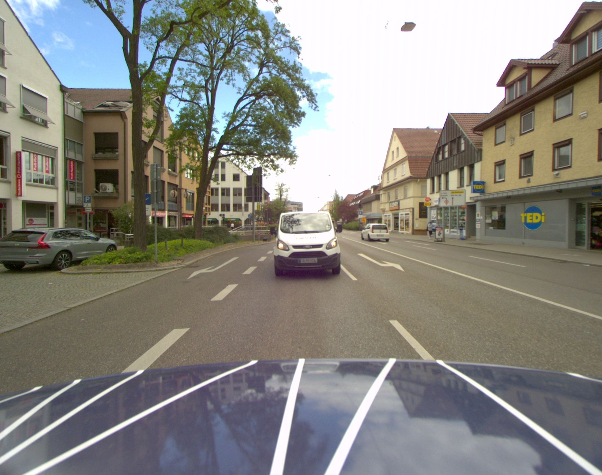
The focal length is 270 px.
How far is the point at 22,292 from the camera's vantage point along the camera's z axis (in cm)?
744

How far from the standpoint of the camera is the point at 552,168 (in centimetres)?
1466

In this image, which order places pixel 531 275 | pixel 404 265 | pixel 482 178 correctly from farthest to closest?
pixel 482 178 > pixel 404 265 > pixel 531 275

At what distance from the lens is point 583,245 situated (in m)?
13.7

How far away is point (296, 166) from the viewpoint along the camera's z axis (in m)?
18.4

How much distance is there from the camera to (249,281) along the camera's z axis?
8017mm

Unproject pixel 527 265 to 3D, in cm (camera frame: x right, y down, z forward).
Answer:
(854, 103, 1017)

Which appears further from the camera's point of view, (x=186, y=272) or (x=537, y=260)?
(x=537, y=260)

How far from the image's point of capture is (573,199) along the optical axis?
13507mm

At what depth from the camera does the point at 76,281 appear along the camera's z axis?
8.88m

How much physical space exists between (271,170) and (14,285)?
687 inches

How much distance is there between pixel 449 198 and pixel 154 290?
67.0ft

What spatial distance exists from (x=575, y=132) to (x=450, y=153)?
11.4m

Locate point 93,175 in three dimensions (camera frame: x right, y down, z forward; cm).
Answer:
(-1822, -553, 2343)

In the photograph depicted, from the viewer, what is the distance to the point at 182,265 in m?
11.0

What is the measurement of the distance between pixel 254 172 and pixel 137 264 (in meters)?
14.3

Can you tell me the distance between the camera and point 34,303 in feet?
21.0

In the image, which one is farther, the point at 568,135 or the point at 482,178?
the point at 482,178

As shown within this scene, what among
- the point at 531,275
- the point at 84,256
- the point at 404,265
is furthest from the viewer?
the point at 84,256

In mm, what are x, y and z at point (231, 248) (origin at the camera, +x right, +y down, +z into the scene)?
(-4585, 714, 17597)

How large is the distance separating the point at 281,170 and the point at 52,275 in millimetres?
14106

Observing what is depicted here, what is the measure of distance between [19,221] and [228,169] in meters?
43.2
